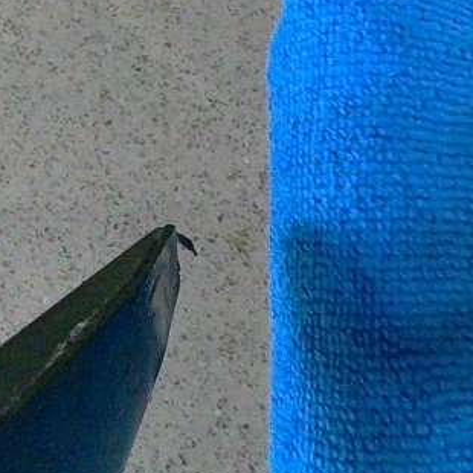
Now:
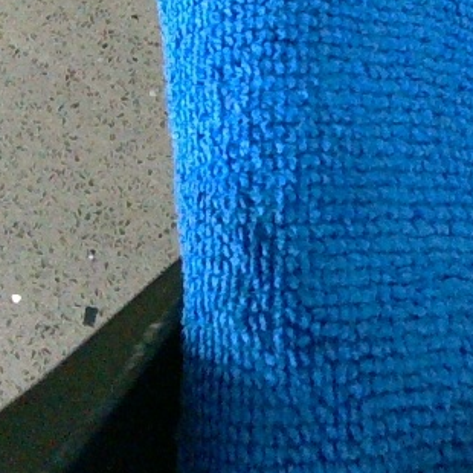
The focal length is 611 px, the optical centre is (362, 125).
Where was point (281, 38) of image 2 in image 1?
[381, 135]
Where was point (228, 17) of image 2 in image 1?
[342, 115]
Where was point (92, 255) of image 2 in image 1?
hidden
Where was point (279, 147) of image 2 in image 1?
[379, 214]
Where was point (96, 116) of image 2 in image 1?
[128, 134]
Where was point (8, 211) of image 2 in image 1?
[40, 216]
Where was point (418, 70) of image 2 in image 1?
out of view
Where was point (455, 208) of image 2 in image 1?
out of view
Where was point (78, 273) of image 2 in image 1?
hidden
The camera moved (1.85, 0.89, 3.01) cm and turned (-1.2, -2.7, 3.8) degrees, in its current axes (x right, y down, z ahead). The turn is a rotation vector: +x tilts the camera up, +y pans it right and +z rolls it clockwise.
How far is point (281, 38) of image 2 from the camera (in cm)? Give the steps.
In image 1: (381, 135)
Lens distortion: small
With the camera's turn undone = (381, 135) rotated by (1.2, 2.7, -3.8) degrees = (410, 120)
Disparity in x = 410 - 281 = 129 px
Pixels from centre = 410 - 362 = 48 px
Depth = (focal length * move right - pixels from centre * move ahead) / disparity = (611 * 1.85 - 48 * 3.01) / 129 = (1130.35 - 144.48) / 129 = 985.87 / 129 = 7.6 cm
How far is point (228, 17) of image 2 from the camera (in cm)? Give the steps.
In image 1: (342, 115)
Lens distortion: small
With the camera's turn undone = (342, 115) rotated by (1.2, 2.7, -3.8) degrees = (370, 103)
Disparity in x = 370 - 228 = 142 px
Pixels from centre = 370 - 362 = 8 px
Depth = (focal length * move right - pixels from centre * move ahead) / disparity = (611 * 1.85 - 8 * 3.01) / 142 = (1130.35 - 24.08) / 142 = 1106.27 / 142 = 7.8 cm
